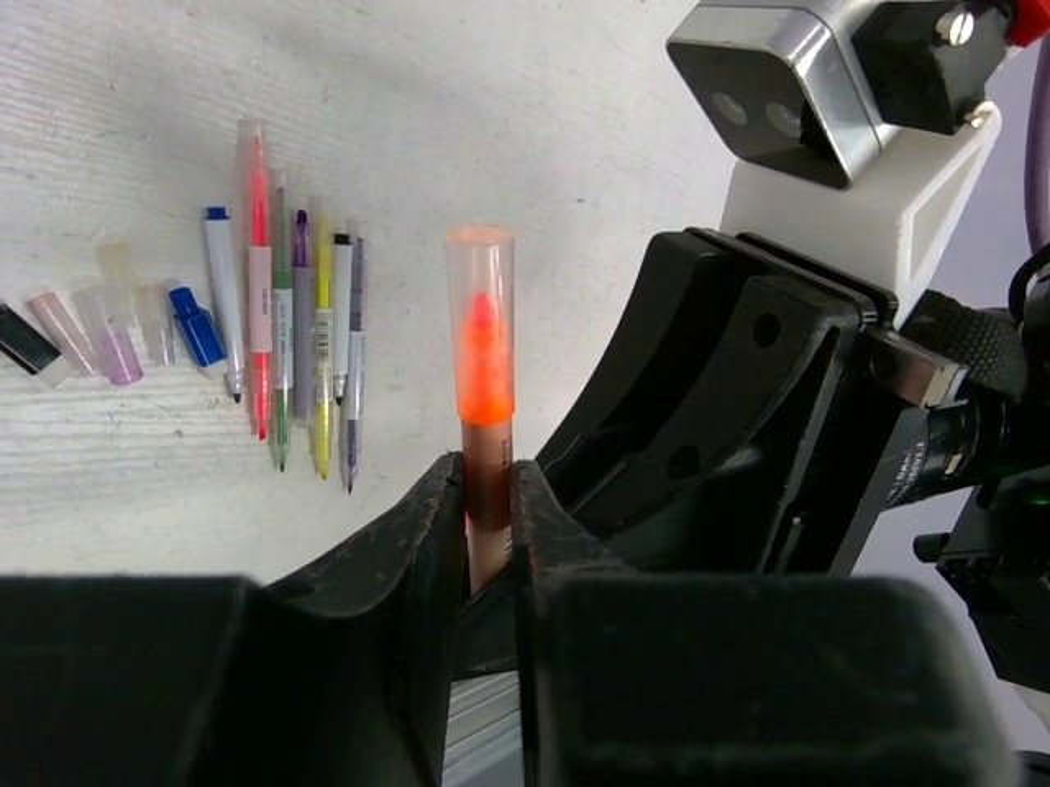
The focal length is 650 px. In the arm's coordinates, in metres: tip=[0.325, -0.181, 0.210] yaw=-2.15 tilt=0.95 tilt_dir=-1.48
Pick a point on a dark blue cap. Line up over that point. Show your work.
Dark blue cap: pixel (194, 320)
Spot straight below the gripper: (170, 334)
Error right in the image: about 0.008 m
Error up in the image: about 0.006 m
Image right, in the arm's axes = (cos(yaw), sin(yaw)) = (cos(-2.15), sin(-2.15)) = (-0.547, -0.837)
Image up, in the arm's axes = (-sin(yaw), cos(yaw)) = (0.837, -0.547)
Move = error right * image right + error up * image up = 0.008 * (-0.547, -0.837) + 0.006 * (0.837, -0.547) = (0.001, -0.010) m
Target = tip + move = (0.325, -0.181) + (0.001, -0.010) = (0.326, -0.191) m
Length of the move = sqrt(0.001^2 + (-0.010)^2) = 0.010 m
Lined up to begin with (within 0.02 m)? 0.010 < 0.02, so yes
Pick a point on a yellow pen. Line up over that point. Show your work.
Yellow pen: pixel (322, 318)
Spot straight below the gripper: (170, 334)
Error right in the image: about 0.068 m
Error up in the image: about -0.004 m
Image right, in the arm's axes = (cos(yaw), sin(yaw)) = (cos(-2.15), sin(-2.15)) = (-0.547, -0.837)
Image up, in the arm's axes = (-sin(yaw), cos(yaw)) = (0.837, -0.547)
Move = error right * image right + error up * image up = 0.068 * (-0.547, -0.837) + (-0.004) * (0.837, -0.547) = (-0.041, -0.055) m
Target = tip + move = (0.325, -0.181) + (-0.041, -0.055) = (0.284, -0.236) m
Length of the move = sqrt((-0.041)^2 + (-0.055)^2) = 0.069 m
Lined up to begin with (within 0.02 m)? 0.069 >= 0.02, so no
